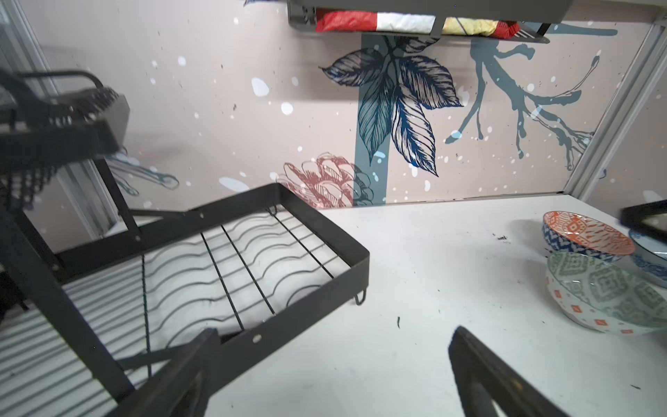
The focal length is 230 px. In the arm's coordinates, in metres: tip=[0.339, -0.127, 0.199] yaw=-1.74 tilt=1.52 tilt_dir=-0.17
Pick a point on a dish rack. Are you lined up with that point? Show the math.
Dish rack: at (179, 299)
Going straight down, the gripper lands: below the image
Gap right in the image ≈ -0.194 m
Gap up in the image ≈ 0.161 m
Image right, in the arm's axes = (cos(yaw), sin(yaw)) = (cos(-1.74), sin(-1.74)) = (-0.168, -0.986)
Image up, in the arm's axes = (-sin(yaw), cos(yaw)) = (0.986, -0.168)
Move = gap right × image right + gap up × image up = -0.194 × (-0.168, -0.986) + 0.161 × (0.986, -0.168) = (0.191, 0.164) m
Goal = tip + move = (0.339, -0.127) + (0.191, 0.164) = (0.530, 0.037) m
Length of the move = √(0.191² + 0.164²) = 0.252 m
Lined up (within 0.02 m)? 0.252 ≥ 0.02, so no
